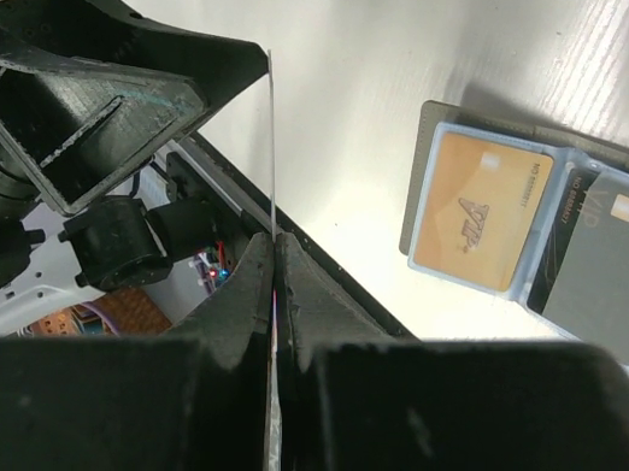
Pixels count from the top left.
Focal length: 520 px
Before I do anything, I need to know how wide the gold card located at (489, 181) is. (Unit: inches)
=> 2.1 inches
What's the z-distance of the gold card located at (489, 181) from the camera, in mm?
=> 268 millimetres
